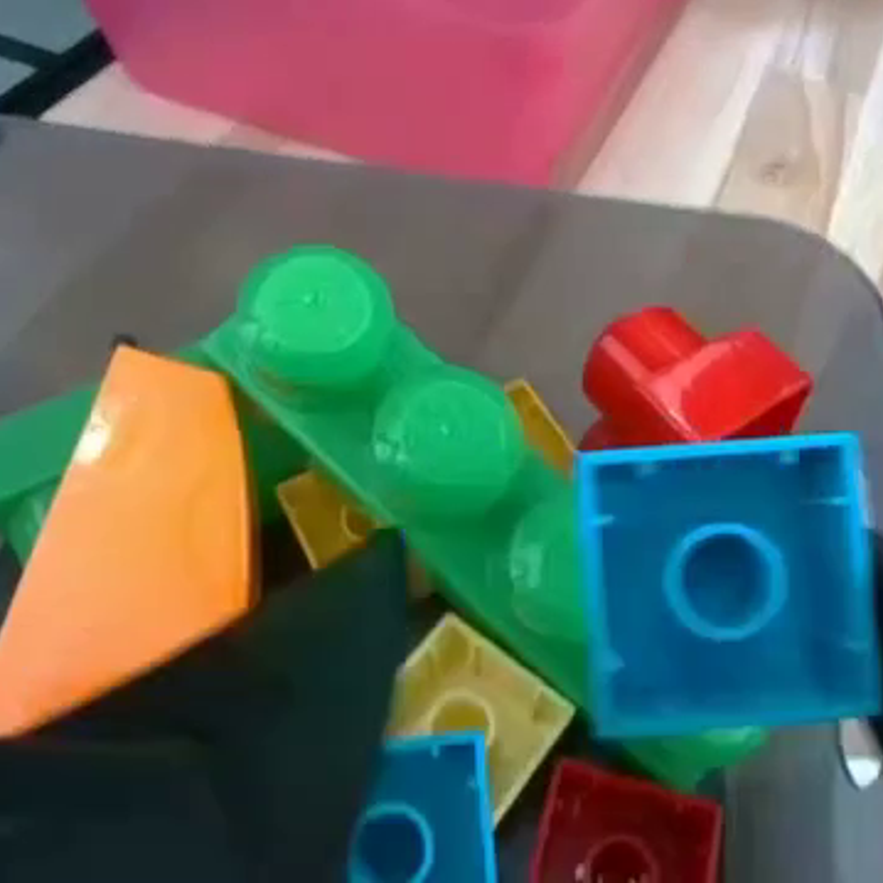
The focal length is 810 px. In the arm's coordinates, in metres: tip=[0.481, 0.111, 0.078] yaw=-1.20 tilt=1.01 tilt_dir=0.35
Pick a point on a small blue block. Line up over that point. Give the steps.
Small blue block: at (724, 534)
Where the gripper would land: (637, 575)
Gap right in the picture ≈ 0.009 m
Gap up in the picture ≈ -0.001 m
Picture right, in the arm's axes = (cos(yaw), sin(yaw)) = (cos(-1.20), sin(-1.20)) = (0.362, -0.932)
Picture up, in the arm's axes = (-sin(yaw), cos(yaw)) = (0.932, 0.362)
Move = gap right × picture right + gap up × picture up = 0.009 × (0.362, -0.932) + (-0.001) × (0.932, 0.362) = (0.002, -0.009) m
Goal = tip + move = (0.481, 0.111) + (0.002, -0.009) = (0.483, 0.102) m
Distance to move = √(0.002² + (-0.009)²) = 0.009 m
Lined up to begin with (within 0.02 m)? 0.009 < 0.02, so yes
